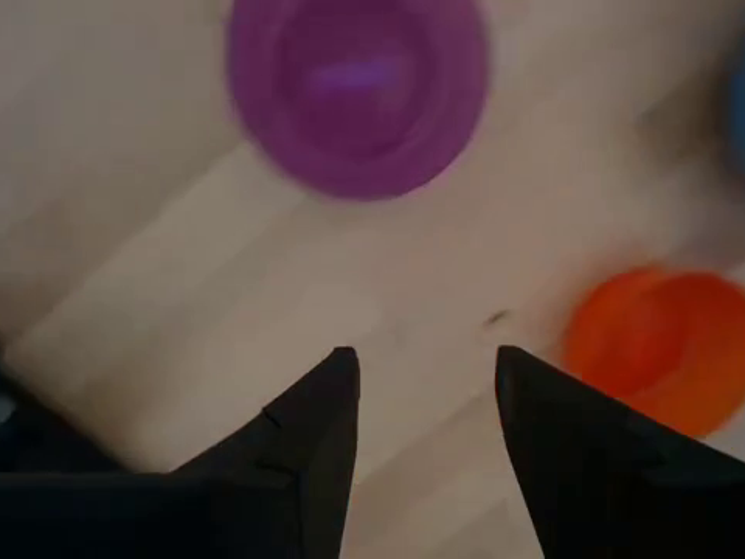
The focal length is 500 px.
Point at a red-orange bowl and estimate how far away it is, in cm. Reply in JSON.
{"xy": [663, 350], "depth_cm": 34.0}
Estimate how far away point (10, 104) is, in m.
0.248
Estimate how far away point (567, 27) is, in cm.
27.0
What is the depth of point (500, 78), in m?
0.274
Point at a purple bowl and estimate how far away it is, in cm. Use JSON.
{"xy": [356, 84], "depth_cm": 26.4}
